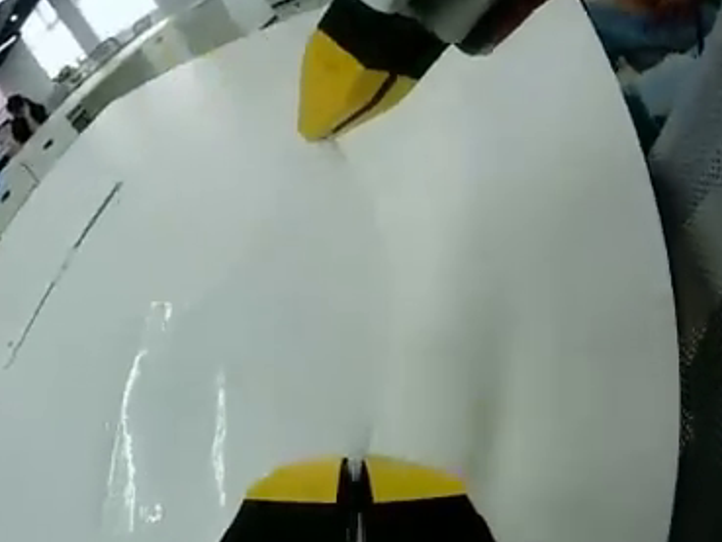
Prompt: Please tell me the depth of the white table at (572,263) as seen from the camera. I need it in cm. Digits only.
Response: 18.8

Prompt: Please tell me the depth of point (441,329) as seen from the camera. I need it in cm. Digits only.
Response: 19.7

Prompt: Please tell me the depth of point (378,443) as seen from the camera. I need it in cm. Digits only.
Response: 17.4

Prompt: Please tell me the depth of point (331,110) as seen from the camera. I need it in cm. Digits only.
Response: 14.3

